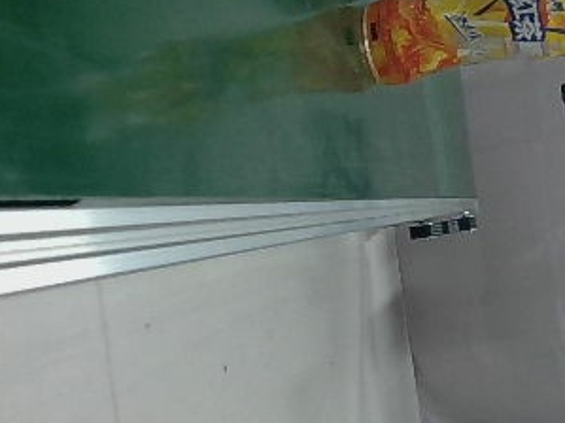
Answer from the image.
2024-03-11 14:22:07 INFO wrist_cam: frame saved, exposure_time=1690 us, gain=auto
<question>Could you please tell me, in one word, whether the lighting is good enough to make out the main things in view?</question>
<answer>Yes</answer>
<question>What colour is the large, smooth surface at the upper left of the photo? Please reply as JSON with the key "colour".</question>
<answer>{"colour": "green"}</answer>
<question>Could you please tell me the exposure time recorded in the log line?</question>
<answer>1690 us</answer>
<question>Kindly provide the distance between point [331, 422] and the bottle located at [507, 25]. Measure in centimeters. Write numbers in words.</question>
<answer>sixty-five centimetres</answer>
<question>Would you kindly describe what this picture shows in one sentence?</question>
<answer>A drink bottle with an orange and yellow label lies at the edge of a shiny green surface, which has silver metal strips along its side and a pale grey area beyond.</answer>
